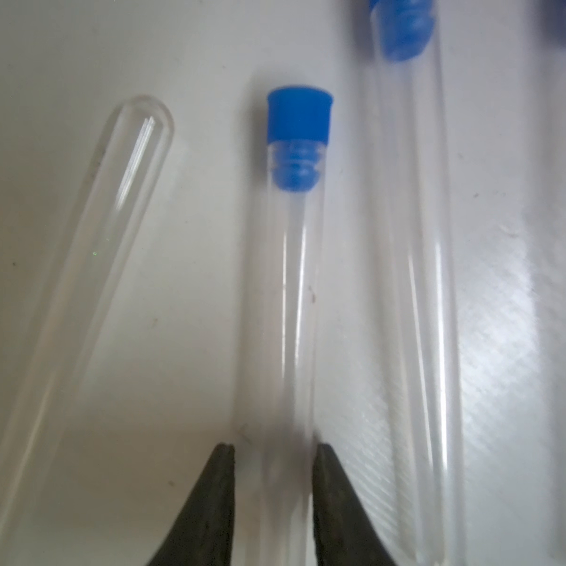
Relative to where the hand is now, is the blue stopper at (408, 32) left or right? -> Right.
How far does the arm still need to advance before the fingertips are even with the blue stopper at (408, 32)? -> Approximately 3.1 cm.
